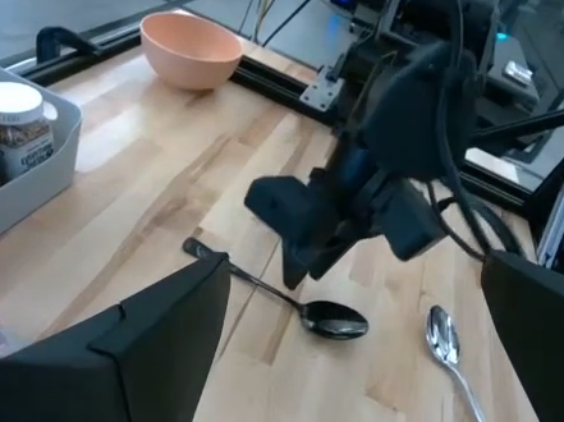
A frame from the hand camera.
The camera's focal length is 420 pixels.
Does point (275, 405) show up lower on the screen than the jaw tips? yes
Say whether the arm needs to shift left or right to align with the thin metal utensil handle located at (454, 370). right
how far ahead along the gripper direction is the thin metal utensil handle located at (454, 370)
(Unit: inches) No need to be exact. 9 inches
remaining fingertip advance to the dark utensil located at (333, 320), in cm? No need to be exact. 24 centimeters
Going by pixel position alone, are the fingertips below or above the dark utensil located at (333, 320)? above
